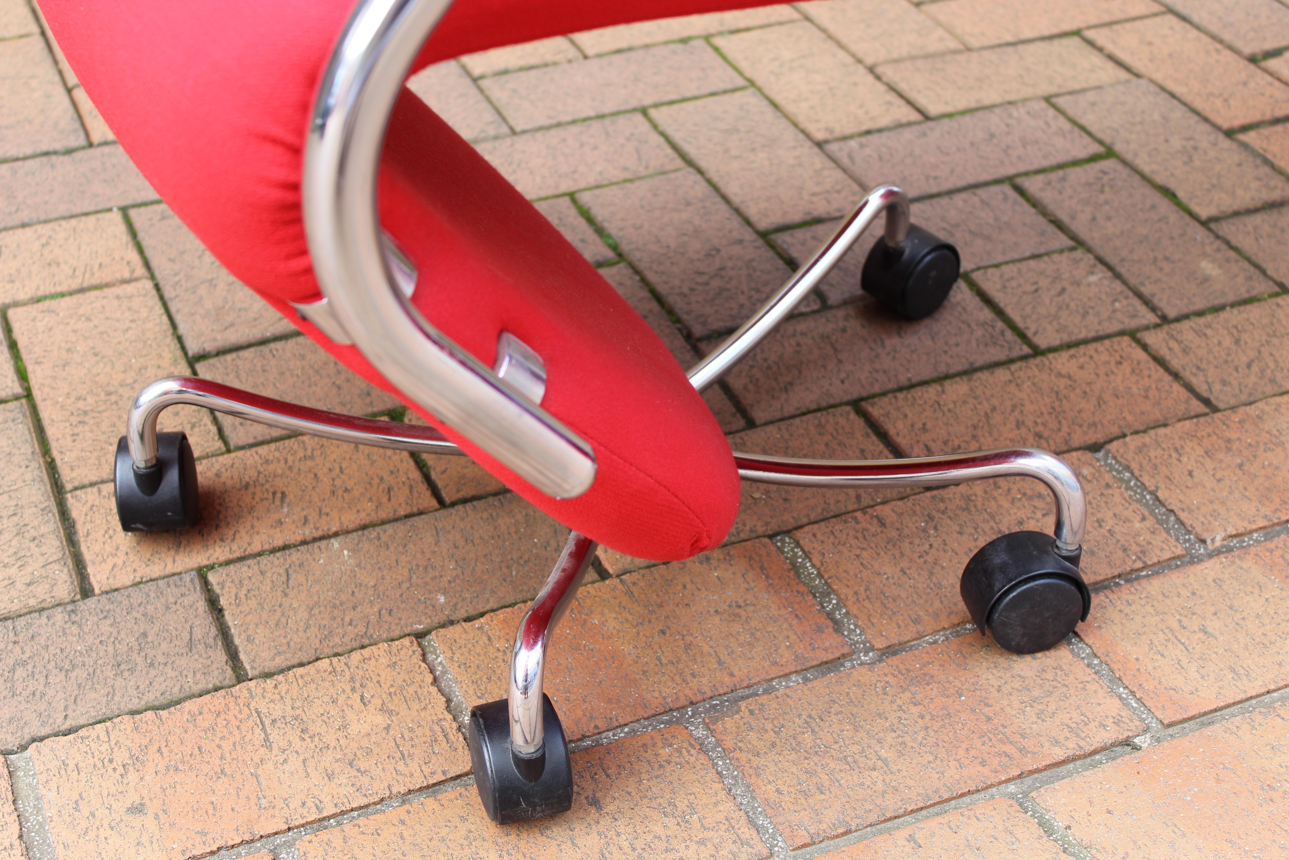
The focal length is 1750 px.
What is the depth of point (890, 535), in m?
1.046
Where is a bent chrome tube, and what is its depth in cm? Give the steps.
Pixel: (937, 476)
Opposite edges: (734, 458), (1081, 491)
Size in the image = sqrt((1081 - 734)^2 + (491 - 458)^2) = 349 px
Physical size: about 18.9 cm
Depth = focal length * physical size / size in the image = 1750 * 18.9 / 349 = 94.8 cm
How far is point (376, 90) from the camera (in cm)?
64.0
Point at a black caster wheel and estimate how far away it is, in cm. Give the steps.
Pixel: (515, 771)
Opposite edges: (482, 705), (547, 815)
Size in the image = sqrt((547 - 482)^2 + (815 - 705)^2) = 128 px
Physical size: about 6.3 cm
Depth = focal length * physical size / size in the image = 1750 * 6.3 / 128 = 86.1 cm
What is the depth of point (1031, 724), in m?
0.943
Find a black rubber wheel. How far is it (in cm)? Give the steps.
Pixel: (1025, 592)
Opposite edges: (968, 561), (1084, 620)
Size in the image = sqrt((1084 - 968)^2 + (620 - 561)^2) = 130 px
Physical size: about 7.0 cm
Depth = focal length * physical size / size in the image = 1750 * 7.0 / 130 = 94.2 cm
